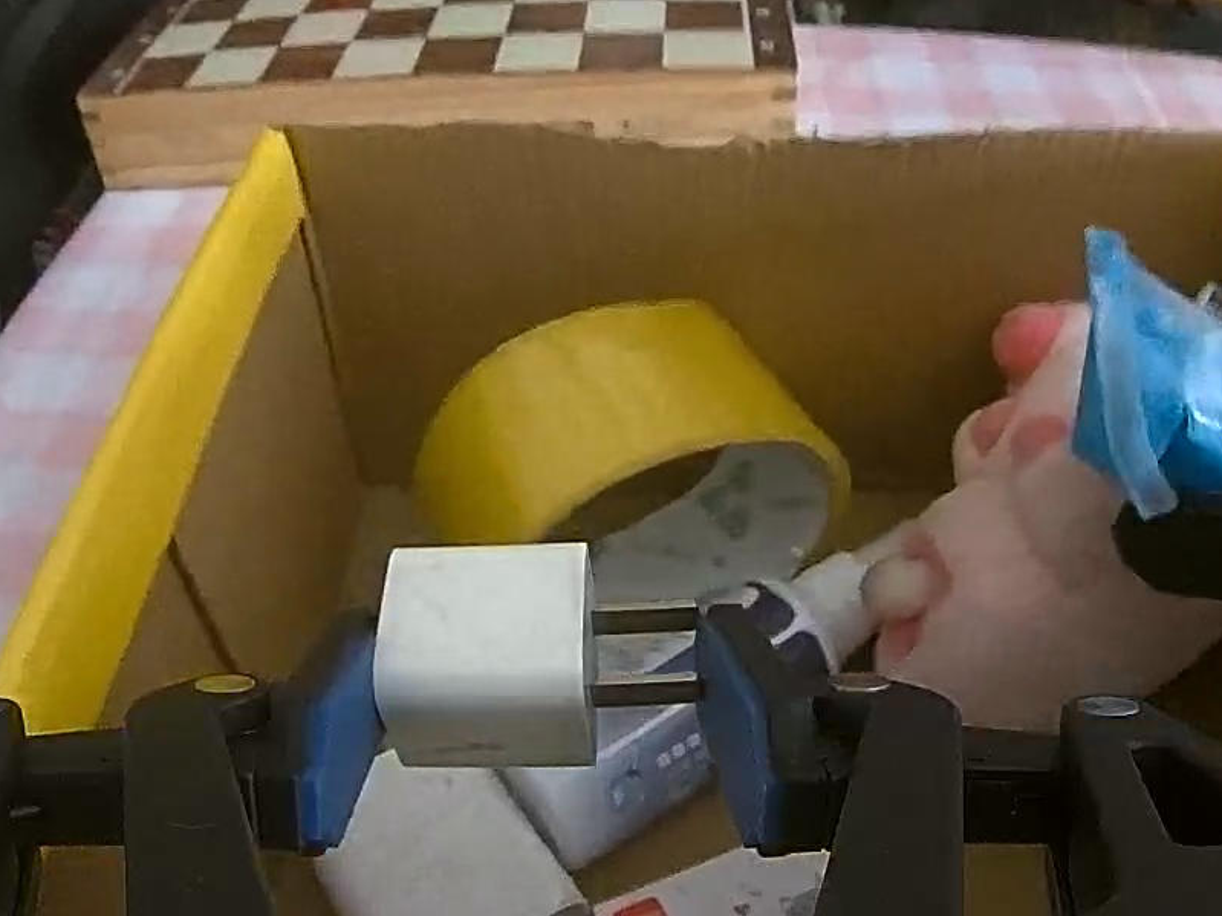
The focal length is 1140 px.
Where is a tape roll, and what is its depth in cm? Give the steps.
Pixel: (585, 409)
Opposite edges: (419, 505), (808, 416)
Size in pixels = sqrt((808 - 419)^2 + (505 - 416)^2) = 399 px
Actual size: about 8.4 cm
Distance from the camera = focal length * actual size / size in pixels = 1140 * 8.4 / 399 = 24.0 cm
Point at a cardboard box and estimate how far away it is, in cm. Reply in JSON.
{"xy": [363, 263], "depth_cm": 26.4}
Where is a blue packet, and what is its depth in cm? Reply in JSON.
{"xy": [1187, 409], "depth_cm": 15.7}
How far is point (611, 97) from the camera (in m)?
0.406
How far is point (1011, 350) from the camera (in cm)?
24.5
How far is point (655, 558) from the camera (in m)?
0.283
